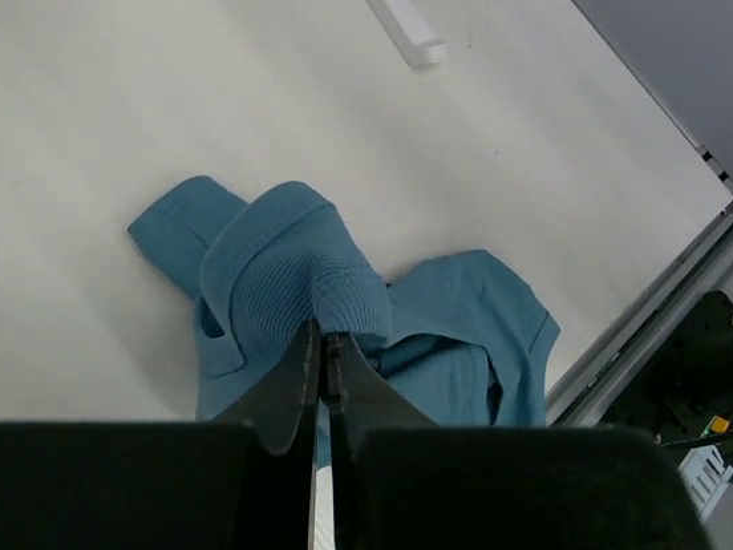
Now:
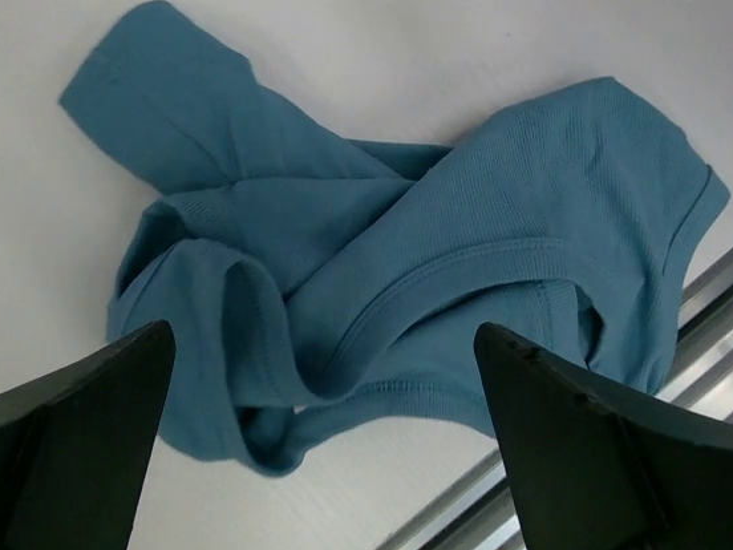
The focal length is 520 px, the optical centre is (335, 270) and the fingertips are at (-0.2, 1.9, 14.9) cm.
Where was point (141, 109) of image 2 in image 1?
[187, 238]
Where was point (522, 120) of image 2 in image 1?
[438, 266]
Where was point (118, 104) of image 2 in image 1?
[171, 234]
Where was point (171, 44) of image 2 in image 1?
[212, 200]
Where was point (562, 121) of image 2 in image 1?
[461, 270]
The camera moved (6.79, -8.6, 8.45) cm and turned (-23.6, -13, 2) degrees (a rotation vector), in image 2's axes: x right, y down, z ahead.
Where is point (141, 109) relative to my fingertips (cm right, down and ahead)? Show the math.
Same point in image 1: (187, 238)
Lens distortion: small
Without the rotation = (187, 238) rotated by (23.6, 13, -2) degrees = (296, 13)
Disparity in x = 296 - 141 = 155 px
Pixels from centre = 296 - 335 = -39 px
Depth = (focal length × move right - pixels from centre × move ahead) / disparity = (520 × 6.79 - (-39) × 8.45) / 155 = (3530.8 - (-329.55)) / 155 = 3860.35 / 155 = 24.9 cm
Right of the camera = (x - centre x) × depth / focal length = (141 - 335) × 24.9 / 520 = -9.3 cm
Down from the camera = (y - centre y) × depth / focal length = (109 - 270) × 24.9 / 520 = -7.7 cm
Offset = (right, down, depth) - fingertips = (-9.3, -7.7, 24.9) - (-0.2, 1.9, 14.9) = (-9.1, -9.6, 10.0) cm
Is that point where the fingertips would close? no
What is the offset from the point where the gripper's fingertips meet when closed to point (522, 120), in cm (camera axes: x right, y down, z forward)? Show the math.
Same point in image 1: (438, 266)
Lens distortion: small
Without the rotation = (438, 266) rotated by (23.6, 13, -2) degrees = (584, 20)
Disparity in y = 20 - 120 = -100 px
Pixels from centre = 20 - 270 = -250 px
Depth = (focal length × move down - pixels from centre × move ahead) / disparity = (520 × (-8.6) - (-250) × 8.45) / (-100) = (-4472 - (-2112.5)) / (-100) = -2359.5 / (-100) = 23.6 cm
Right of the camera = (x - centre x) × depth / focal length = (522 - 335) × 23.6 / 520 = 8.5 cm
Down from the camera = (y - centre y) × depth / focal length = (120 - 270) × 23.6 / 520 = -6.8 cm
Offset = (right, down, depth) - fingertips = (8.5, -6.8, 23.6) - (-0.2, 1.9, 14.9) = (8.7, -8.7, 8.7) cm
Is that point where the fingertips would close? no
